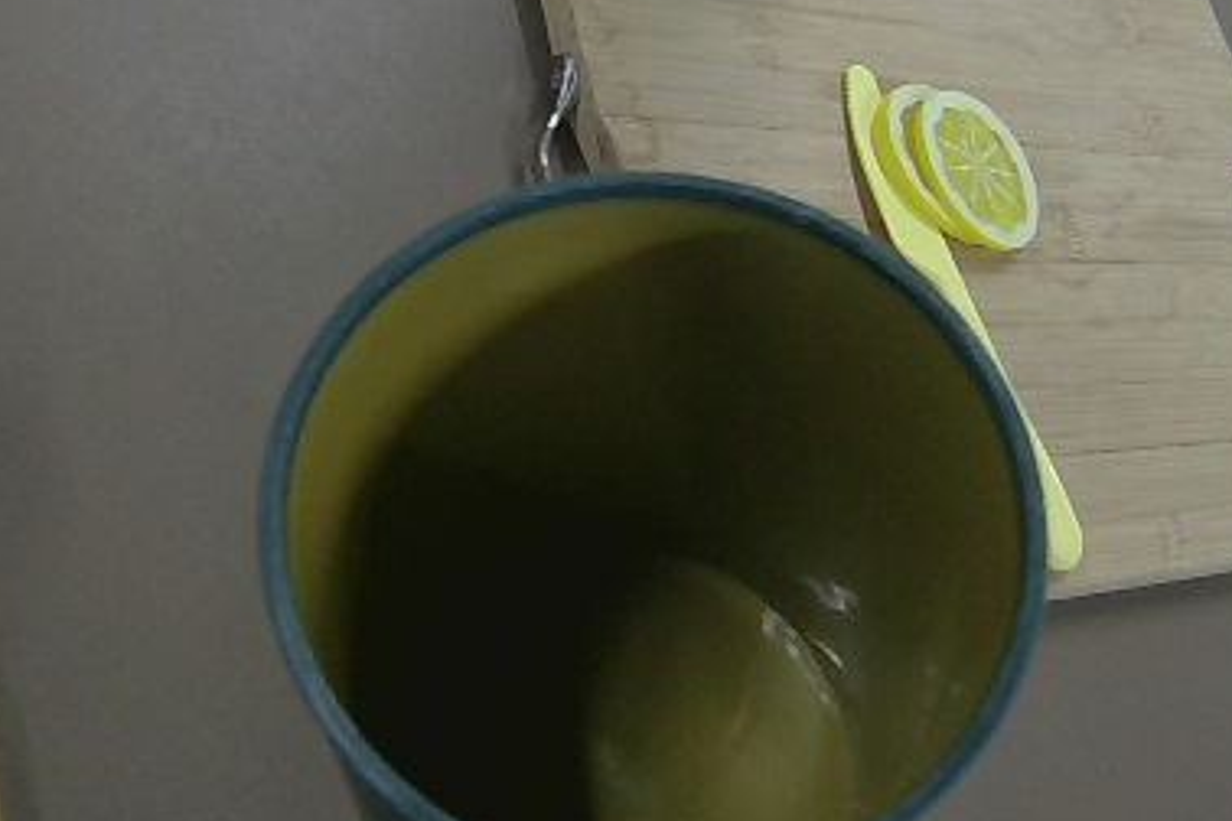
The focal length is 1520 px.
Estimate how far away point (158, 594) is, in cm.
34.7
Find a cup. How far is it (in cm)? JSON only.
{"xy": [653, 535], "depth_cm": 21.7}
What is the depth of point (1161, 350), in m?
0.54
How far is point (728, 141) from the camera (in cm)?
47.7
